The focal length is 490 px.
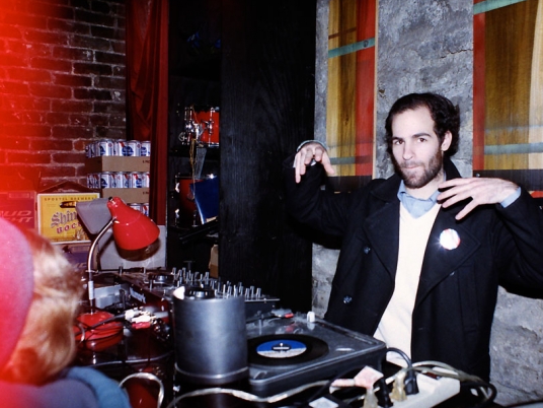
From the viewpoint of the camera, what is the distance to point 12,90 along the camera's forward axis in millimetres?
3651

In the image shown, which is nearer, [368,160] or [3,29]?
[368,160]

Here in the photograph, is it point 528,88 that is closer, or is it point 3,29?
point 528,88

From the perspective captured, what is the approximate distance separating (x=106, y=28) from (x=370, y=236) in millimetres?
3074

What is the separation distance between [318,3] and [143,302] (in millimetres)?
2065

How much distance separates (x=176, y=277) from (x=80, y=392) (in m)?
1.21

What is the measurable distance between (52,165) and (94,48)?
1.03m

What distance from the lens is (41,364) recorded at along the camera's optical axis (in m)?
0.67

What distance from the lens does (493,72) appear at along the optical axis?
2.07 m

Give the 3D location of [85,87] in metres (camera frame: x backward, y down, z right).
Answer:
(-3.97, -0.94, -1.51)

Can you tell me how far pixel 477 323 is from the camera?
1.89m

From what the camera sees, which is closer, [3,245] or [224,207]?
[3,245]

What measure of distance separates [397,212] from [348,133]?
2.53 ft

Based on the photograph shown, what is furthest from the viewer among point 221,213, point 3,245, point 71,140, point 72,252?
point 71,140

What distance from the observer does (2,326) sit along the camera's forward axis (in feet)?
1.90

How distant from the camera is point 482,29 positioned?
2.12 m

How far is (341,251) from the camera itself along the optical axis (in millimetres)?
2314

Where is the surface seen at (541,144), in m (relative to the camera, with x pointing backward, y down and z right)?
(-1.93, -0.23, 1.06)

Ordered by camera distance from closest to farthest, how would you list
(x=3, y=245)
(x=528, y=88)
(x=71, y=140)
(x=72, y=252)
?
(x=3, y=245) → (x=528, y=88) → (x=72, y=252) → (x=71, y=140)

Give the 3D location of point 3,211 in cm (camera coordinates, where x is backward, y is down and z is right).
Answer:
(-308, 5, -168)

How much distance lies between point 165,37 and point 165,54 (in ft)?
0.35

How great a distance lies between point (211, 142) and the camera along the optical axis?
3038 millimetres

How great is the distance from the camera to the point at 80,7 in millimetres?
3941
